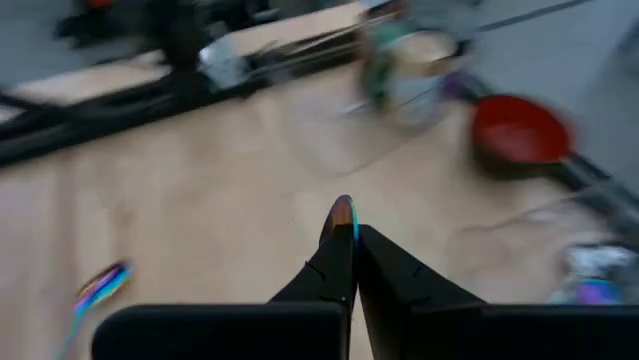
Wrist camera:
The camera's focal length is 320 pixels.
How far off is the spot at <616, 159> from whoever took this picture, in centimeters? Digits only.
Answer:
150.7
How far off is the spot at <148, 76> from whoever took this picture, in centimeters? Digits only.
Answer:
50.2
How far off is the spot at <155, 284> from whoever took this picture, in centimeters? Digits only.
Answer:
32.2
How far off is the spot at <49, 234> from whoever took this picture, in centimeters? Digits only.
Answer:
35.6
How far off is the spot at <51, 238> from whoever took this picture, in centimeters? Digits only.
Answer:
35.3
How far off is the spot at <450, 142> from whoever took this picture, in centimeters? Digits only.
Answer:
43.3
